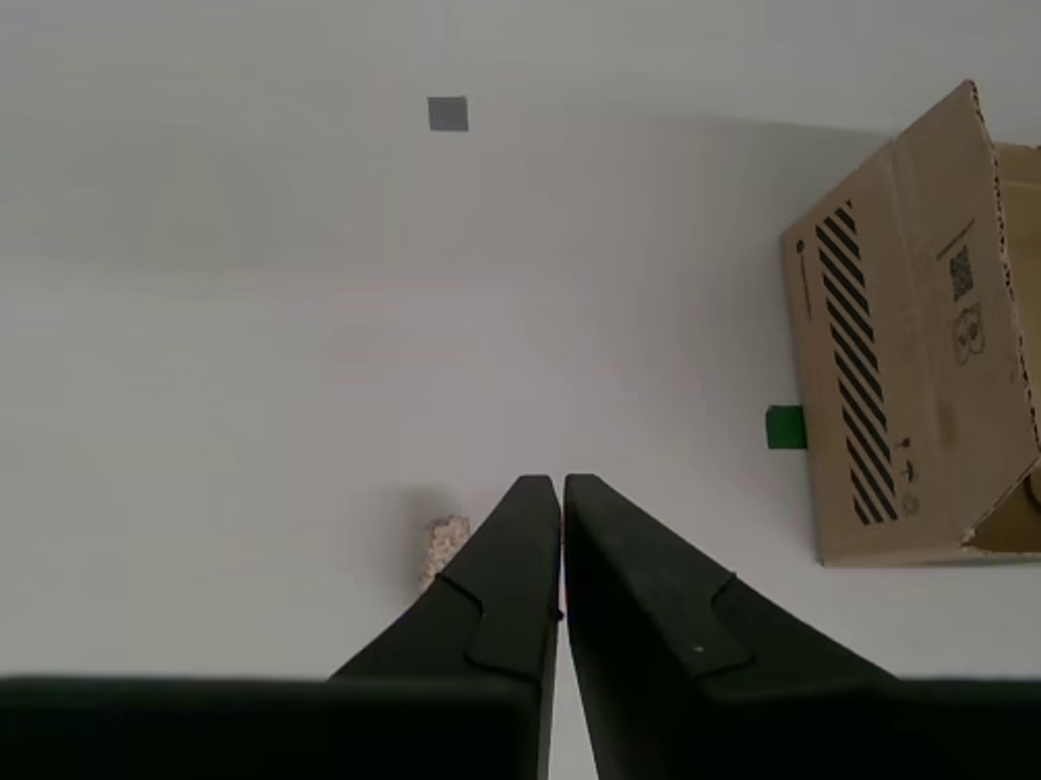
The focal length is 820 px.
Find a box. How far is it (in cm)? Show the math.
Location: (955, 296)
Edges: (952, 94), (952, 559)
Apparent size = 559 − 94 = 465 px
True size ≈ 20.0 cm
Distance from the camera = focal length × true size ÷ apparent size = 820 × 20.0 ÷ 465 = 35.3 cm
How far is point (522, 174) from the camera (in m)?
0.466
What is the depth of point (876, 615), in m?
0.431
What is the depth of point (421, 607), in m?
0.067
